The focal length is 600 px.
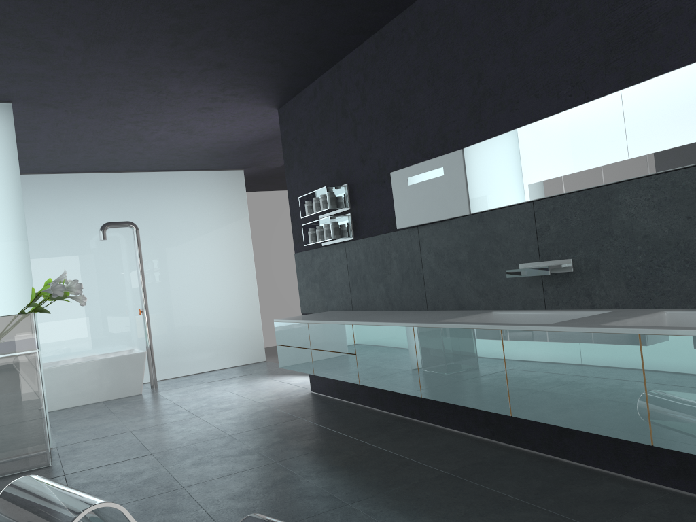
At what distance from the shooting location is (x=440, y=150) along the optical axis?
5.15 m

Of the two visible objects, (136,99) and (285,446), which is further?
(136,99)

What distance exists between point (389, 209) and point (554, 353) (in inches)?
115

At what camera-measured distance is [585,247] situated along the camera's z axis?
393 centimetres

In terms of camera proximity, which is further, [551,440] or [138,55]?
[138,55]

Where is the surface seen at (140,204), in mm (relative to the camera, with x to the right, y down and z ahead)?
(-3730, -1243, 10824)

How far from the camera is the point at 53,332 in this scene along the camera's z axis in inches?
395

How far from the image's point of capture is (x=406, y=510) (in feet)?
12.3

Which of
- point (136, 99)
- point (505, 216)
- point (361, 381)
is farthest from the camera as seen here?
point (136, 99)

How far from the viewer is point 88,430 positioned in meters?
7.25

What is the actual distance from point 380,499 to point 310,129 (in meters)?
4.66

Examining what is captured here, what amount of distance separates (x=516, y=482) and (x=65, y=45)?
5104 mm

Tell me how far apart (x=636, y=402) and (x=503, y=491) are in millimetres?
1305

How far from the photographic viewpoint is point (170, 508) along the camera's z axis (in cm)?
428

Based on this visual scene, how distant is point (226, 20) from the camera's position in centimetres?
516

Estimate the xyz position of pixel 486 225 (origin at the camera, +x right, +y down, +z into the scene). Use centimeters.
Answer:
(109, -38, 472)

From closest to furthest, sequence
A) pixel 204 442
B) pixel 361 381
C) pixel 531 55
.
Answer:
1. pixel 531 55
2. pixel 361 381
3. pixel 204 442

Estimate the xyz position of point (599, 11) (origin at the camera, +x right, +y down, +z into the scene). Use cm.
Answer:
(154, -161, 369)

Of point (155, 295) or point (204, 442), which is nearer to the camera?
point (204, 442)

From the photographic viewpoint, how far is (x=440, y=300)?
534 cm

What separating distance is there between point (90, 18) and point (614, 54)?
395 cm

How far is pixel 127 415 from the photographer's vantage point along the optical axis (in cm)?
790

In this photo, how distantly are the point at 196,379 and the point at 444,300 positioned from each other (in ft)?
21.0
